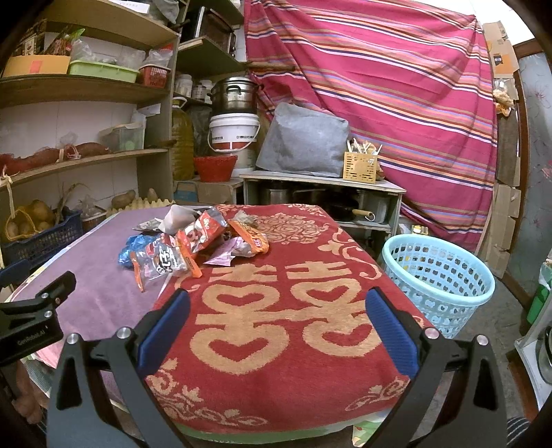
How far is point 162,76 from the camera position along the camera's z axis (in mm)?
698

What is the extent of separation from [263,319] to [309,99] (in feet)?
4.186

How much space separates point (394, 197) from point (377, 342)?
0.846 metres

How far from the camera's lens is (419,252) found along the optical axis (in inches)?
16.36

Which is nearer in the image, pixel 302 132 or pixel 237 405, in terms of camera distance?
pixel 237 405

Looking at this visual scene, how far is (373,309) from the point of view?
9.8cm

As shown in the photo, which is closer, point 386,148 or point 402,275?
point 402,275

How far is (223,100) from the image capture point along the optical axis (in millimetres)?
1027

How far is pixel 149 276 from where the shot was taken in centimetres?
26.1

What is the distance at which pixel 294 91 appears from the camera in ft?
3.621

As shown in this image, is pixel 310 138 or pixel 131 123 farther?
pixel 310 138

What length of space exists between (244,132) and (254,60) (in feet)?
2.025

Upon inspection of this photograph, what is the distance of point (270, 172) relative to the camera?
1095mm

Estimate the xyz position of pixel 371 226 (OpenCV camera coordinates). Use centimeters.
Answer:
(44.4, 0.2, 93.0)

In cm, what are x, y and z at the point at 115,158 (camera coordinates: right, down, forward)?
(-67.1, -28.1, 66.0)

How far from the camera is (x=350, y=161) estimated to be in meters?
0.882

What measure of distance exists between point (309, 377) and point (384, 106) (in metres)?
1.361

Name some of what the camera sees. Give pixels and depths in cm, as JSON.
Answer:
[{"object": "blue basket", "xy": [436, 276], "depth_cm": 39.5}, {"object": "red towel", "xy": [276, 310], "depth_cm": 23.7}]
